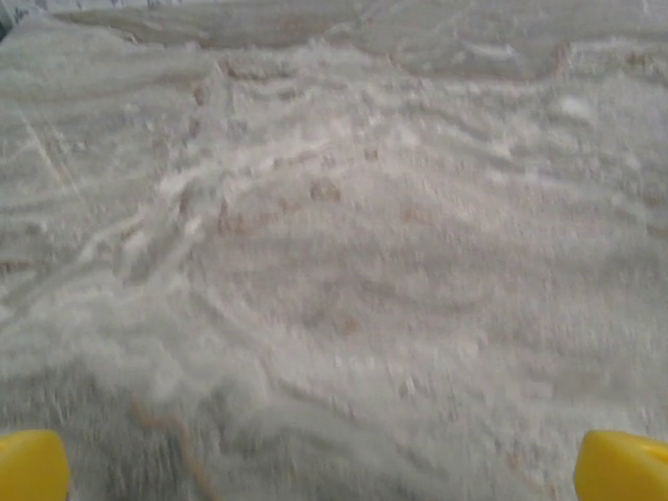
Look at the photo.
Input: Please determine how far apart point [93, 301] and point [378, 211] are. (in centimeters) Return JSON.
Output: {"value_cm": 12.4}
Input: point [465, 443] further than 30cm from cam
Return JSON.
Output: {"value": false}
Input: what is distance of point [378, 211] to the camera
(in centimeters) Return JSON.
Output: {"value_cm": 22.5}
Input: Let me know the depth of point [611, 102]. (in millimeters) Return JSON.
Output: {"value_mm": 272}
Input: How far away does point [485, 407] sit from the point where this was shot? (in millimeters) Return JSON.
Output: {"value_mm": 162}
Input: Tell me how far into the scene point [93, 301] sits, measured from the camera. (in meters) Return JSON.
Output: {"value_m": 0.198}
